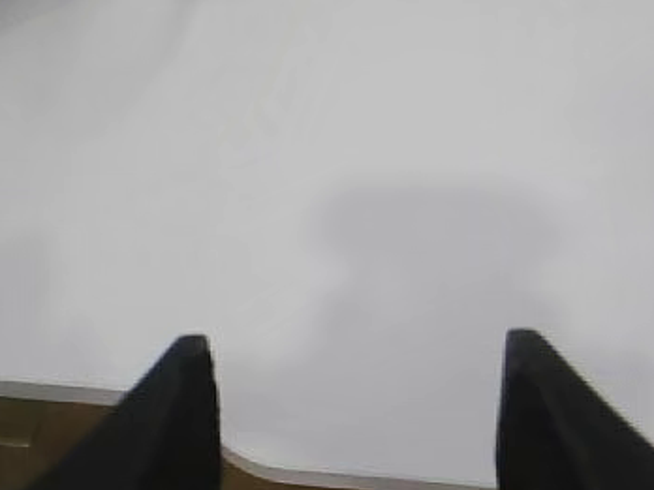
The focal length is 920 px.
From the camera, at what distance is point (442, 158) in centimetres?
41.7

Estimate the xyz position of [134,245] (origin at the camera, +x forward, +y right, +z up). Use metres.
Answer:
(0.392, -0.081, 0.000)

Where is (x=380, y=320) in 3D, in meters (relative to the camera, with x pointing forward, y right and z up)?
(0.374, 0.022, -0.030)

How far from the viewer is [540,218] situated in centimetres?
40.0

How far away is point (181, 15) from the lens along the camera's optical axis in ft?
1.52

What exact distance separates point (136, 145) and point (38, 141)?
1.72 inches

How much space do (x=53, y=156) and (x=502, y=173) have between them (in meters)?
0.20

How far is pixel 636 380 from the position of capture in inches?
14.16

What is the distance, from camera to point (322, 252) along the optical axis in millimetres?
390

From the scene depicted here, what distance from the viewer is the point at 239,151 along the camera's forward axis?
16.49 inches

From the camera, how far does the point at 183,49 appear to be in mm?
452

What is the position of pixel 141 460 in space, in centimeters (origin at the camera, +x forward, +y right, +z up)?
(9.0, -1.8, -2.0)

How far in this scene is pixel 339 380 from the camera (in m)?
0.36

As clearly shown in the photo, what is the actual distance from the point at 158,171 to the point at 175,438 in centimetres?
32.5

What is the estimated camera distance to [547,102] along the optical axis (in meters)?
0.44

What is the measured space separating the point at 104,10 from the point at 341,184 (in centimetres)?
16.0

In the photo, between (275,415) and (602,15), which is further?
(602,15)

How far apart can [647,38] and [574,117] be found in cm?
6.9
